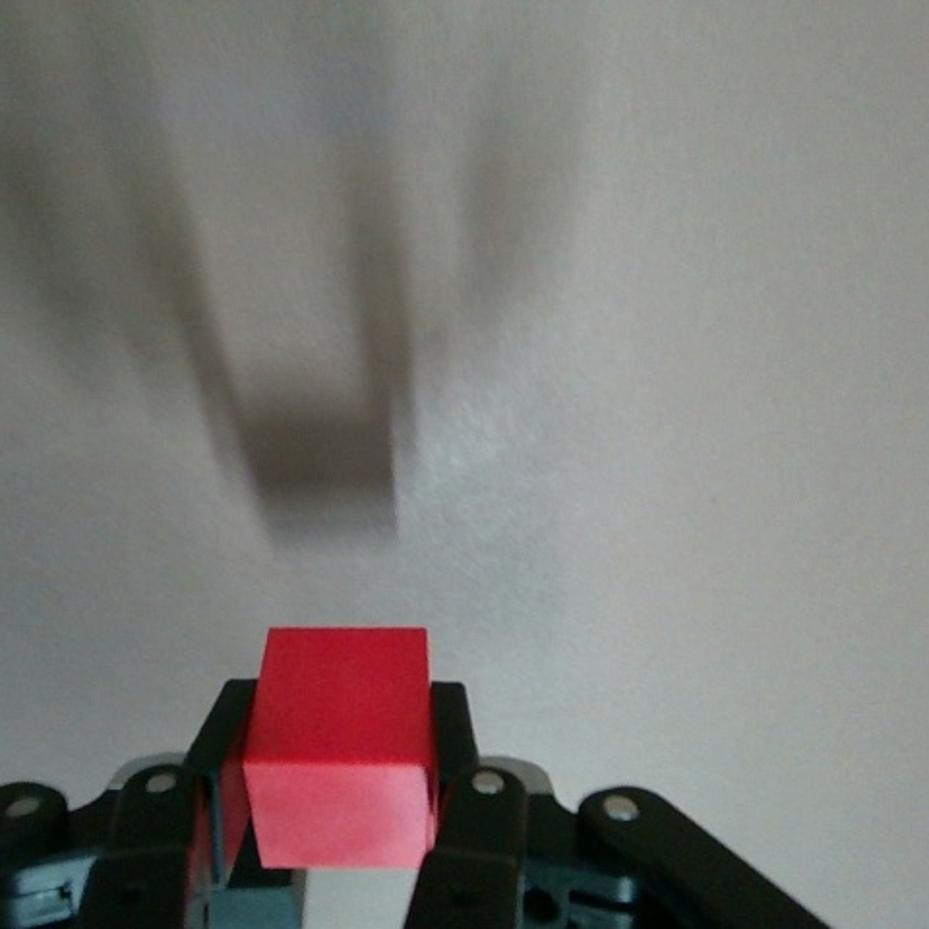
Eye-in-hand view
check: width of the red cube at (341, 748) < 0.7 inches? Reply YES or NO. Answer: NO.
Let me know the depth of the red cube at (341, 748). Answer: 5.0 inches.
